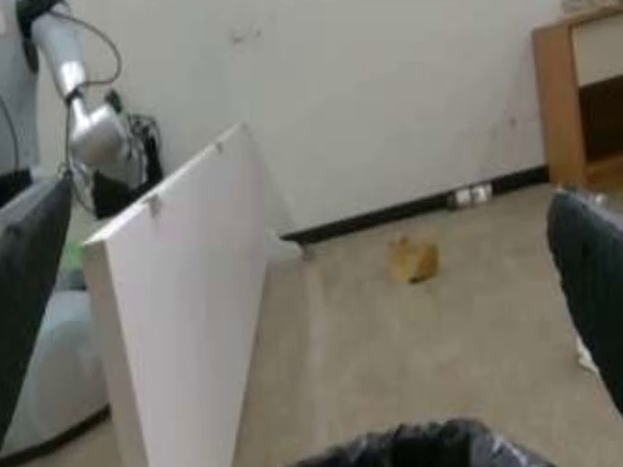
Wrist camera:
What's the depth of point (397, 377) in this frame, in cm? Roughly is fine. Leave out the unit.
127
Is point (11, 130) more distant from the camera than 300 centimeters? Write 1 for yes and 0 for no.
0
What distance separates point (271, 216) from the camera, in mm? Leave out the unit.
2367
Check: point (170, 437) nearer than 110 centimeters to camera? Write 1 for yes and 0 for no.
1
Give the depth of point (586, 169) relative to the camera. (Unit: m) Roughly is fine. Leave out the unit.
2.05
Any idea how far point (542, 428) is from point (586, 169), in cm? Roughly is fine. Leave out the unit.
123
